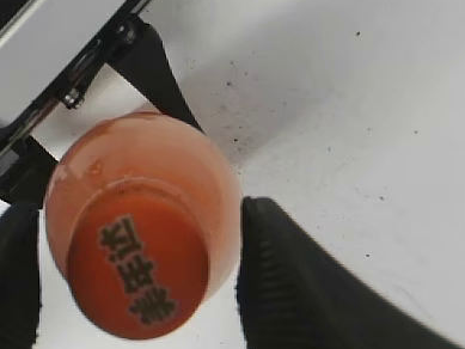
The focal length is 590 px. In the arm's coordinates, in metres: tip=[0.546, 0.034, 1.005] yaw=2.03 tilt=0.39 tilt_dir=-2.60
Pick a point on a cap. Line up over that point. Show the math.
Cap: at (138, 264)
Going straight down, the gripper lands at: (140, 247)
Error right in the image ≈ 0.000 m
Error up in the image ≈ -0.002 m
Image right, in the arm's axes = (cos(yaw), sin(yaw)) = (cos(2.03), sin(2.03)) = (-0.443, 0.896)
Image up, in the arm's axes = (-sin(yaw), cos(yaw)) = (-0.896, -0.443)
Move = error right × image right + error up × image up = 0.000 × (-0.443, 0.896) + (-0.002) × (-0.896, -0.443) = (0.002, 0.001) m
Target = tip + move = (0.546, 0.034) + (0.002, 0.001) = (0.548, 0.035) m
Length of the move = √(0.002² + 0.001²) = 0.002 m
Lined up before moving (within 0.02 m)? 0.002 < 0.02, so yes
